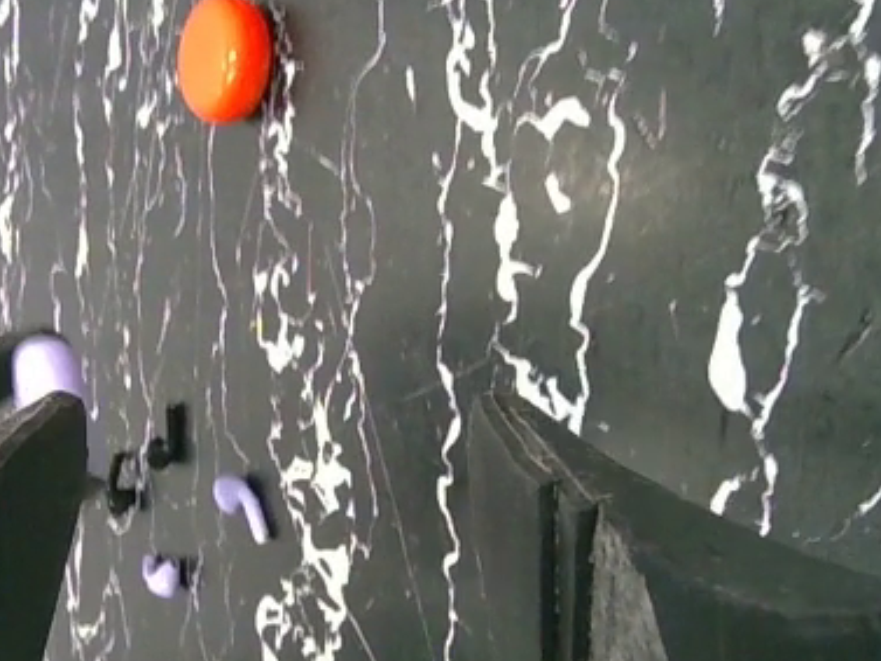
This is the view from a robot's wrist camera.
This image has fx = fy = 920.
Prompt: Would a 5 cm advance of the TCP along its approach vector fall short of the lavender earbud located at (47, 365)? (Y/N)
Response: Y

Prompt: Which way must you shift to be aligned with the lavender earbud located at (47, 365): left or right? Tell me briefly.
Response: With the gripper as reference, the lavender earbud located at (47, 365) sits to the left.

